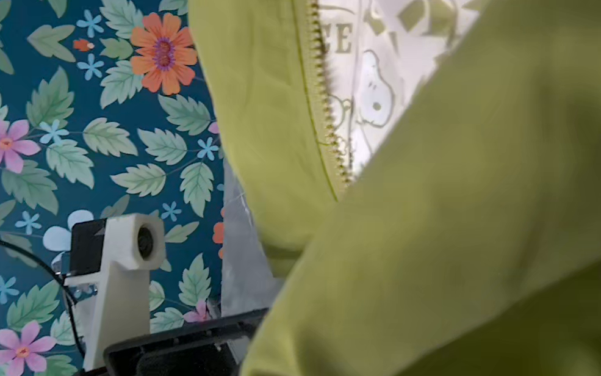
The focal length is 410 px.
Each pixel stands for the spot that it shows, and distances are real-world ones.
Input: How far is the spot at pixel (14, 46) away from the spot at pixel (44, 57)? Reply in plain English.
Output: That's roughly 3.2 cm.
Input: From this vantage point, how far off is the spot at pixel (84, 118)? Reply in plain English.
Output: 54.6 cm from the camera.
Input: Estimate the depth separation of the spot at pixel (165, 213) relative to the spot at pixel (328, 37). Reply in plain English.
Output: The spot at pixel (165, 213) is 44.7 cm farther back.
Input: Tell me how much more distant the spot at pixel (14, 46) is than the spot at pixel (144, 221). Reply in plain English.
Output: The spot at pixel (14, 46) is 24.0 cm farther back.
Input: Work out how far the spot at pixel (105, 373) is from the spot at pixel (84, 118). Reply in plain English.
Output: The distance is about 41.6 cm.
Input: Determine whether the spot at pixel (105, 373) or the spot at pixel (44, 57) is closer to the camera. Reply in plain English.
Output: Closer: the spot at pixel (105, 373)
Input: How far would I have to move to get from the spot at pixel (328, 37) to the spot at pixel (144, 221) in a straight line? Reply in plain English.
Output: I'd say 16.2 cm.
